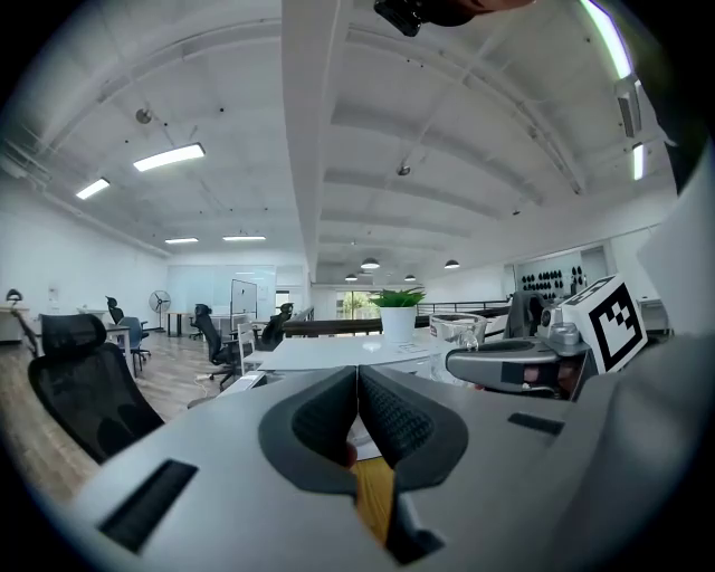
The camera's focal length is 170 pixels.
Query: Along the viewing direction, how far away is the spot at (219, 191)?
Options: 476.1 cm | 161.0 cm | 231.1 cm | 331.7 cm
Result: 331.7 cm
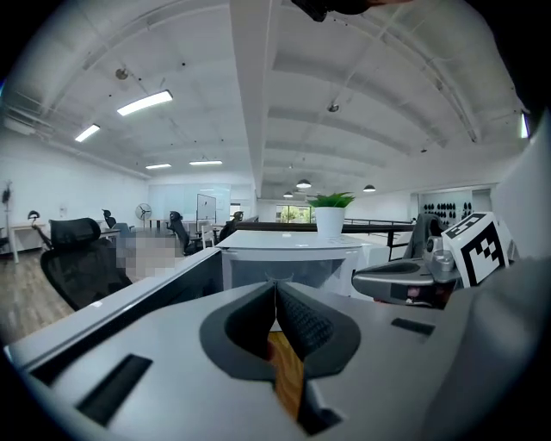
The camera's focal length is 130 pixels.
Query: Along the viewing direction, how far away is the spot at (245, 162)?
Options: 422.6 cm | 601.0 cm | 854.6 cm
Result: 601.0 cm
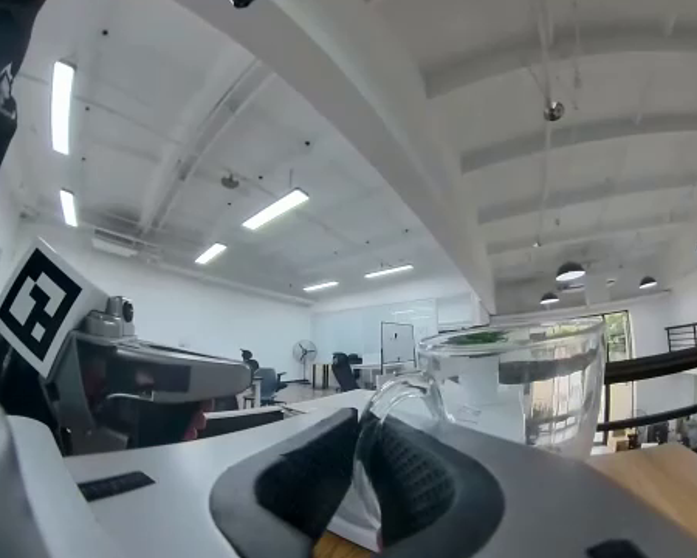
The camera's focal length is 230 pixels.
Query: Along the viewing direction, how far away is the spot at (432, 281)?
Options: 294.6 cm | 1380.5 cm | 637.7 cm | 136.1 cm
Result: 637.7 cm
